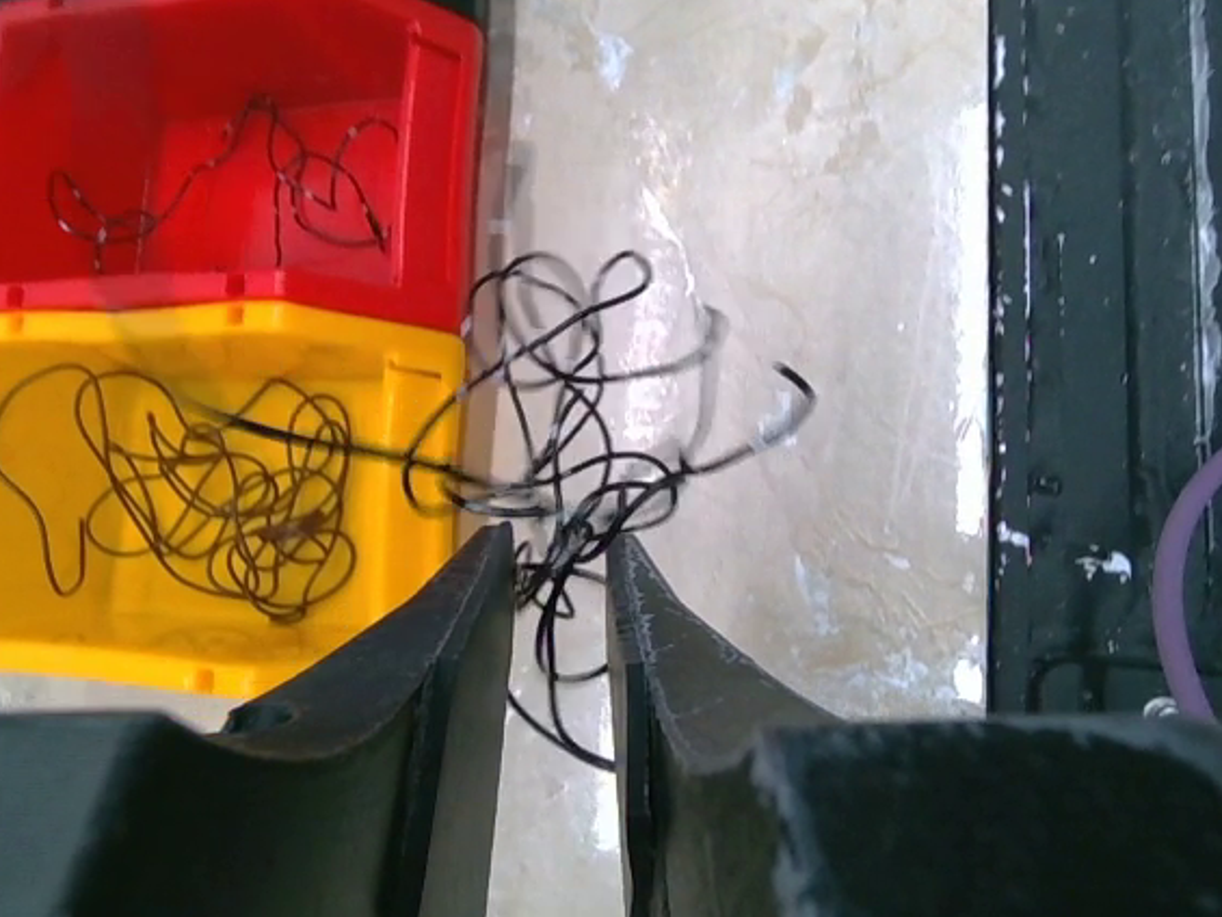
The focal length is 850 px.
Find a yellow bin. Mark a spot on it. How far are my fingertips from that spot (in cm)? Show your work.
Where the fingertips would meet: at (557, 551), depth ≈ 14.8 cm
Yellow bin: at (44, 394), depth ≈ 31.9 cm
Forward = object depth - fingertip depth = 31.9 - 14.8 = 17.1 cm
Right of the fingertips ≈ -20.6 cm
Down from the fingertips ≈ -3.1 cm
Straight-line distance = sqrt(forward^2 + right^2 + down^2) = sqrt(17.1^2 + (-20.6)^2 + (-3.1)^2) = 27.0 cm
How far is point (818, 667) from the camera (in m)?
0.286
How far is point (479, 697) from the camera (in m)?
0.117
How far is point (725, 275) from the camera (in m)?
0.313
